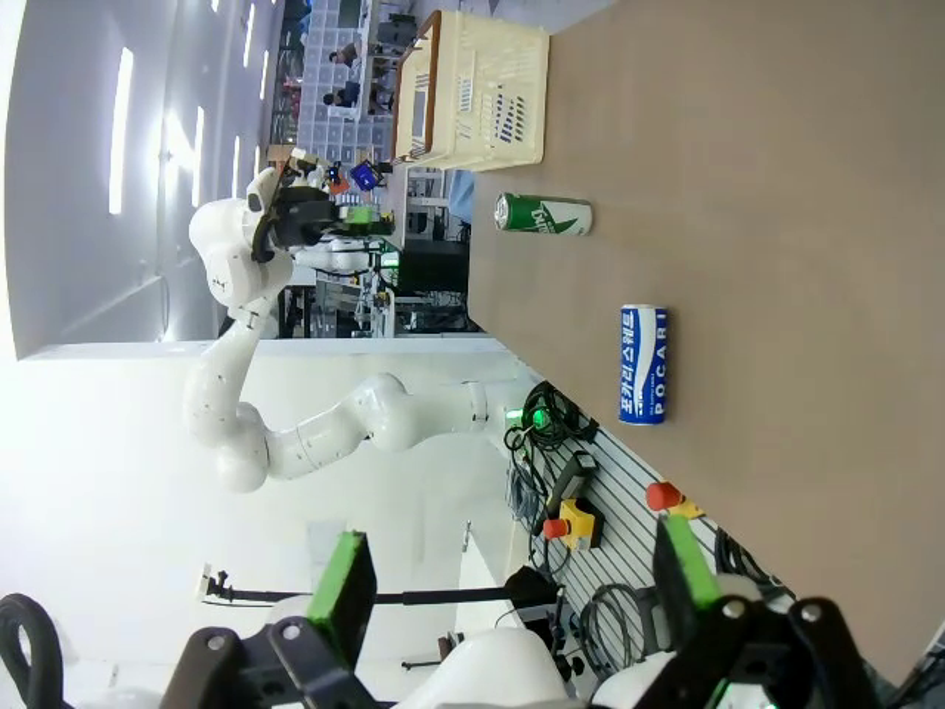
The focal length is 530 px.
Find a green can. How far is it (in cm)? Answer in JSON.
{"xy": [542, 214], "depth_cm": 71.9}
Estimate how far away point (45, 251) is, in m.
1.947
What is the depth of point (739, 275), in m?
0.466
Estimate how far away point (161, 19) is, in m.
3.050
